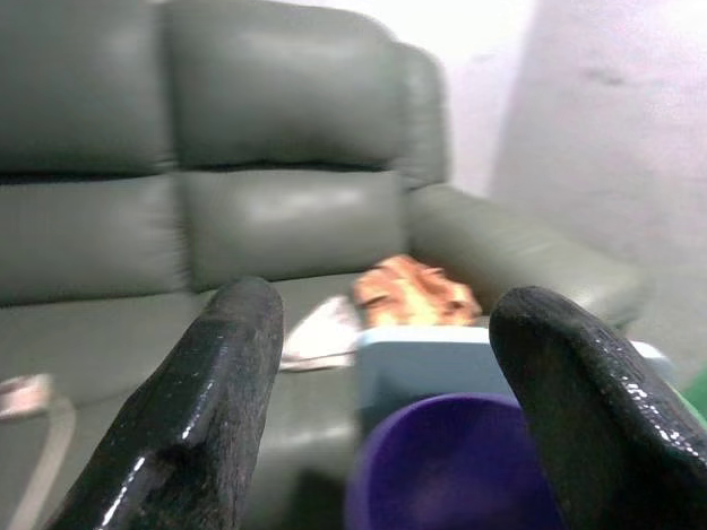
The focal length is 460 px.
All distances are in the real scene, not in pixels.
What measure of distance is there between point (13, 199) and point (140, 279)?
264 millimetres

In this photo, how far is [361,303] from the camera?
35.89 inches

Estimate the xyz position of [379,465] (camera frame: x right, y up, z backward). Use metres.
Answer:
(0.024, -0.187, -0.428)

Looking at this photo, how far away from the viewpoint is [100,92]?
2.794 ft

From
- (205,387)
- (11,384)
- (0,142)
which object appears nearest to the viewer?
(205,387)

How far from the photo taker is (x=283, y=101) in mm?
936

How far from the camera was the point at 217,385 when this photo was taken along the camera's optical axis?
62mm

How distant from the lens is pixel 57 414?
624 mm

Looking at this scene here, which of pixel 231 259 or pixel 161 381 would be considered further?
pixel 231 259

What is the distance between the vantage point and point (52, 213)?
860 millimetres

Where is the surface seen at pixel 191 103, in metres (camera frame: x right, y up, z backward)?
(-0.317, 0.318, -0.901)

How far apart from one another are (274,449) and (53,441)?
277mm

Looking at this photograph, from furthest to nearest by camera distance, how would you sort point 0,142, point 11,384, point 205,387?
point 0,142 > point 11,384 > point 205,387

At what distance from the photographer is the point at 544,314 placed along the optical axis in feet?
0.272

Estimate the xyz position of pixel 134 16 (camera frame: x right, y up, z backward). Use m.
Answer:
(-0.419, 0.476, -0.876)

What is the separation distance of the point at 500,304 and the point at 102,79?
967 mm

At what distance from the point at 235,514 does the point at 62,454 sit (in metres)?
0.629

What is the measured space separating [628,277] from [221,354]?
94.8 cm

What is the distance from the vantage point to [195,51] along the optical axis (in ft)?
2.906

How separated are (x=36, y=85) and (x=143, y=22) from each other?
225 mm

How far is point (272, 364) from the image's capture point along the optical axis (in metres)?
0.092

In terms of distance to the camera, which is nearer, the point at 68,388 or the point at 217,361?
the point at 217,361
